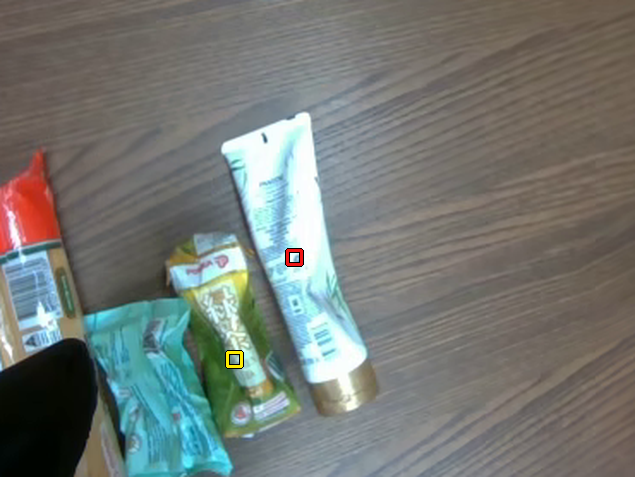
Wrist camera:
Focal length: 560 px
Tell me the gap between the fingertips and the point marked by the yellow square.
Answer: about 29.7cm
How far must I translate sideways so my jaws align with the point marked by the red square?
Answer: left: 5.8cm
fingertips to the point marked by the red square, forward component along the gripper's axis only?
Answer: about 25.0cm
